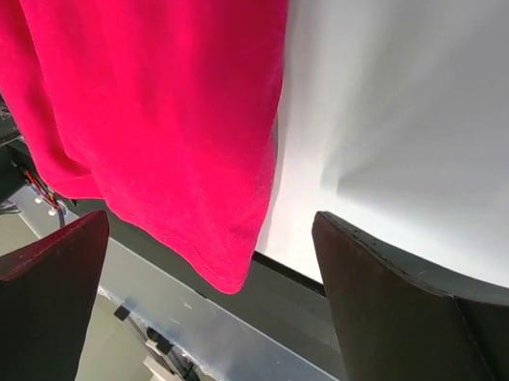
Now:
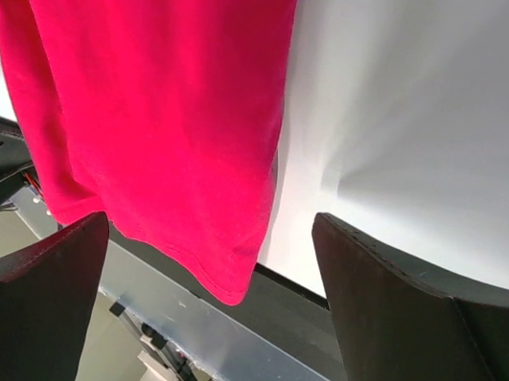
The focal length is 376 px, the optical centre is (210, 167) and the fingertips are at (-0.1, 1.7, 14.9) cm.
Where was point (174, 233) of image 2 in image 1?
[169, 219]
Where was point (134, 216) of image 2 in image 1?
[127, 198]
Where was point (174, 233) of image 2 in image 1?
[169, 219]
